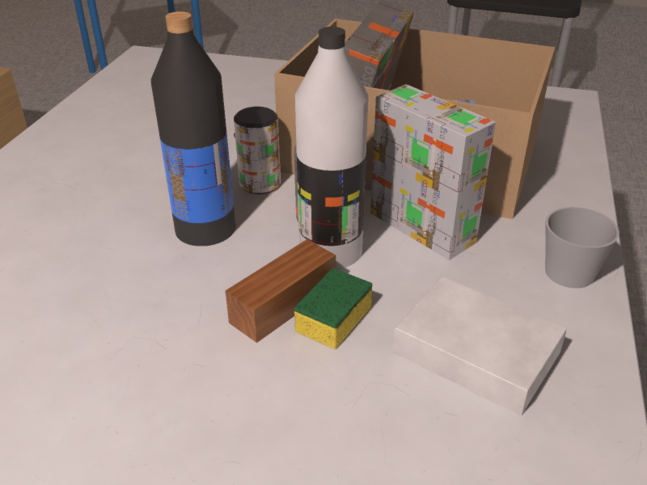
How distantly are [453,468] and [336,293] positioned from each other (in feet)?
0.81

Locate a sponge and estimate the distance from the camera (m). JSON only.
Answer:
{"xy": [333, 308], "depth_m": 0.810}

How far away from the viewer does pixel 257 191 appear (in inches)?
42.31

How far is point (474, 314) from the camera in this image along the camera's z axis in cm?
80.3

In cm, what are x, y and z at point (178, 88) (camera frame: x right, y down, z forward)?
(-17.5, -18.6, 83.4)

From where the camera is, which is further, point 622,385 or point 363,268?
point 363,268

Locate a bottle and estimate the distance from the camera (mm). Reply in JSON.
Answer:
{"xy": [193, 137], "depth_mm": 872}

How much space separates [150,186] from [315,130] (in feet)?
1.30

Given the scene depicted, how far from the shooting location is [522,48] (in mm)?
1132

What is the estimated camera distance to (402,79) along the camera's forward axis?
1.24m

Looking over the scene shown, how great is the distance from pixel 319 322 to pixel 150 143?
0.58 metres

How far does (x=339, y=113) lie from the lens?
2.607ft

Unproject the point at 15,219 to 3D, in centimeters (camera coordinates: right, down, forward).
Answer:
(-45.8, -3.4, 102.8)

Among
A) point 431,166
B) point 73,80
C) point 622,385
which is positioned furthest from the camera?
point 73,80

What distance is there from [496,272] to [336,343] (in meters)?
0.26

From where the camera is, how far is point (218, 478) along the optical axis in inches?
26.51

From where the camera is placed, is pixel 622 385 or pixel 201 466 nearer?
pixel 201 466

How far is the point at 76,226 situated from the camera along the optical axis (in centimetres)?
101.3

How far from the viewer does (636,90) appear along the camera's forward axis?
2839mm
